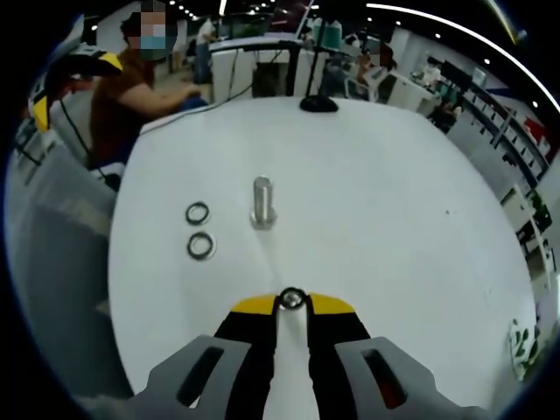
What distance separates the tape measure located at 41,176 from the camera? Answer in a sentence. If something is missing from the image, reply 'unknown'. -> unknown
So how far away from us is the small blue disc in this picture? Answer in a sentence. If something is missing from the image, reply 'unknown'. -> unknown
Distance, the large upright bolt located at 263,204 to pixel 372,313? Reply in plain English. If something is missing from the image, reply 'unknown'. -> Straight-line distance, the large upright bolt located at 263,204 to pixel 372,313: 17.3 cm.
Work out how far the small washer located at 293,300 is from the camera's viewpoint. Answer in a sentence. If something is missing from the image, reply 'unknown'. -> The camera sees the small washer located at 293,300 at a depth of 12.0 cm.
